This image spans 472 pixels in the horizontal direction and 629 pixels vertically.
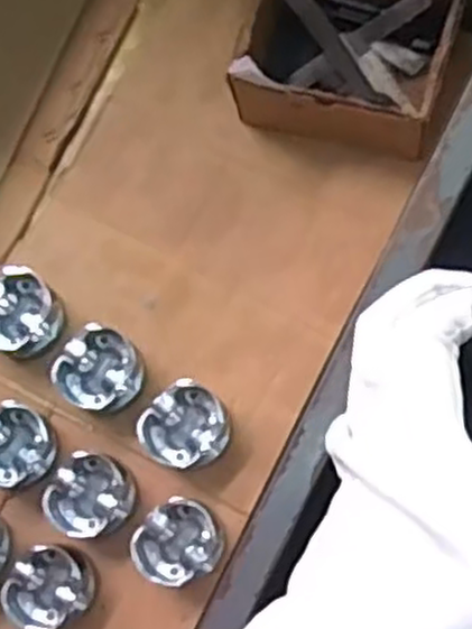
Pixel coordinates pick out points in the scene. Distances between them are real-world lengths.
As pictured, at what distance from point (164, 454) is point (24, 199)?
13.13 inches

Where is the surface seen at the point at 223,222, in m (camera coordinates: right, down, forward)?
(-0.013, -0.092, 0.906)

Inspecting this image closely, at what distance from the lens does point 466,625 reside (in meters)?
0.260

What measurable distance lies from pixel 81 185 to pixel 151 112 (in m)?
0.108

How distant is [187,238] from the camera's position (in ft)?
2.976

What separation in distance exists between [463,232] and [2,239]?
1.599ft

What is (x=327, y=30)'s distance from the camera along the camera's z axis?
854 millimetres

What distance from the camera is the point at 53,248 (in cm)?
91.5

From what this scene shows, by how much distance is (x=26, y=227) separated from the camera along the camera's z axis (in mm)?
936

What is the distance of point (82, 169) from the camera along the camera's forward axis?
941 mm

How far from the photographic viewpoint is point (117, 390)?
2.774 ft

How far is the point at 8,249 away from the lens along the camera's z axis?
3.044 ft

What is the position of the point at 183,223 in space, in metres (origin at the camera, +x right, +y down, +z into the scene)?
(-0.056, -0.091, 0.909)

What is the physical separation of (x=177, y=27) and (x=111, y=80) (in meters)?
0.090

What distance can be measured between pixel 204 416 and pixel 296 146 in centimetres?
29.9

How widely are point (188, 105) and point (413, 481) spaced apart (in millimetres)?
723

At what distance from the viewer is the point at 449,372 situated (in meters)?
0.279

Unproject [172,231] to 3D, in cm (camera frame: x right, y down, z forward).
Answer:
(-6.8, -8.3, 90.9)
